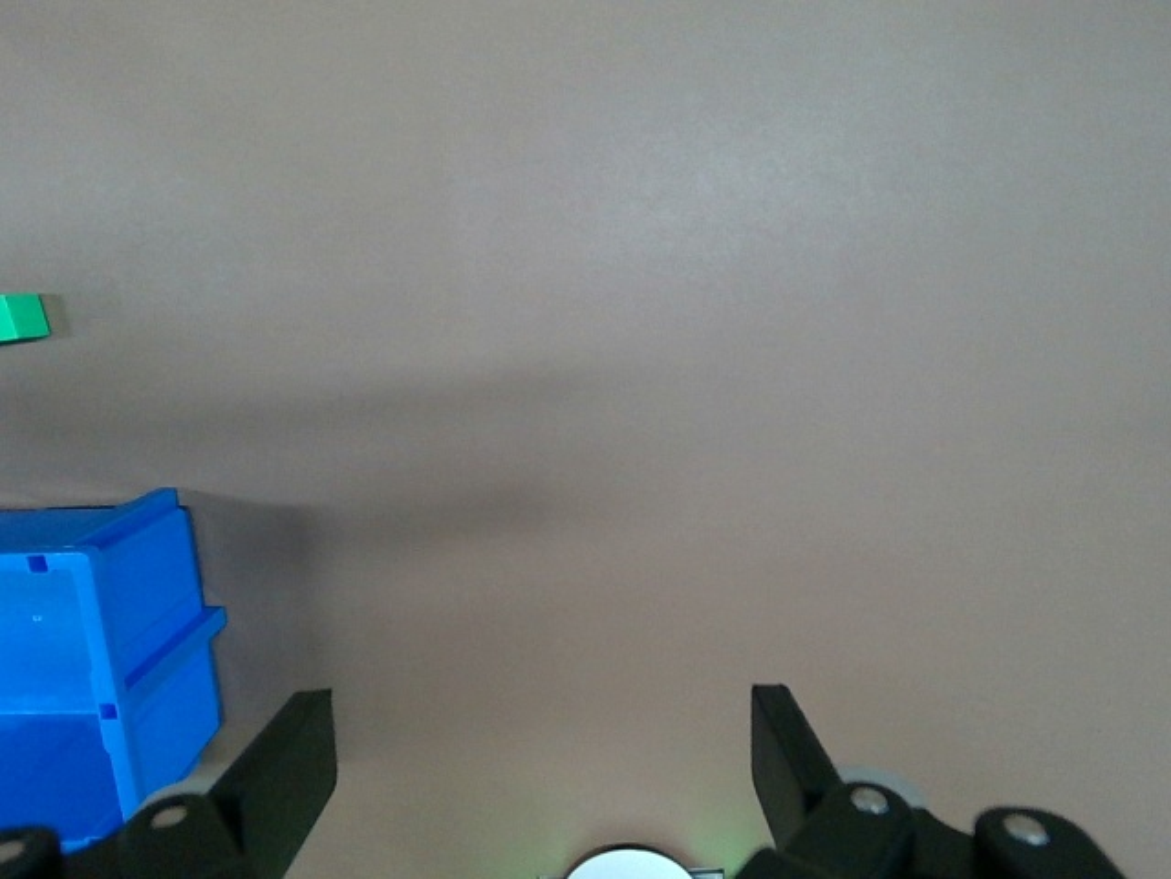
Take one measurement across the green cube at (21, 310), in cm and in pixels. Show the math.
Real span: about 3.6 cm
Edge pixels: (20, 294), (25, 339)
Span in the image = sqrt((25 - 20)^2 + (339 - 294)^2) = 45 px
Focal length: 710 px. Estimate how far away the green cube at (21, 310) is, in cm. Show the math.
Distance = focal length * real span / span in the image = 710 * 3.6 / 45 = 56.8 cm
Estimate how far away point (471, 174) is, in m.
0.555
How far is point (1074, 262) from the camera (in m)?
0.553
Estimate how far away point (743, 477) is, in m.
0.604
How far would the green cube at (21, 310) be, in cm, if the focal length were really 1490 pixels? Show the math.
Distance = focal length * real span / span in the image = 1490 * 3.6 / 45 = 119.2 cm
